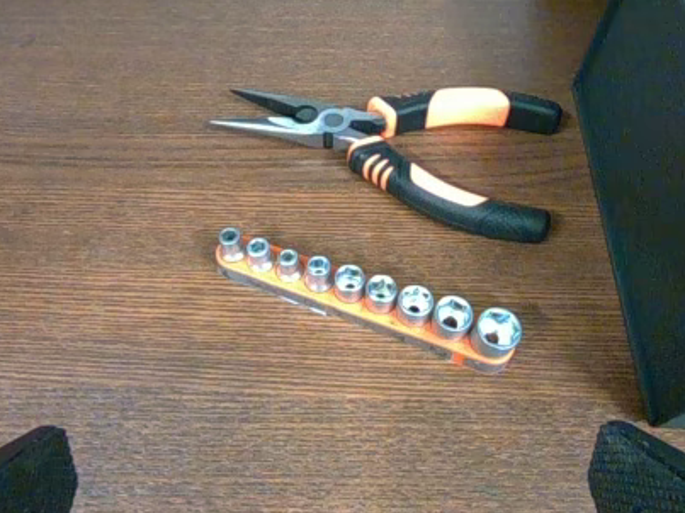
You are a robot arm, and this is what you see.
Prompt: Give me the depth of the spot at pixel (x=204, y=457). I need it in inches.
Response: about 7.5 inches

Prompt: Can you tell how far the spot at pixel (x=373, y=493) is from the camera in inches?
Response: about 7.3 inches

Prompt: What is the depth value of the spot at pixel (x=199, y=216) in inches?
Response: about 9.8 inches

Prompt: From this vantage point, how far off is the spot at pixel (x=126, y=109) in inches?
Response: about 11.3 inches

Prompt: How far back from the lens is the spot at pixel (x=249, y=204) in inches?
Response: about 9.9 inches

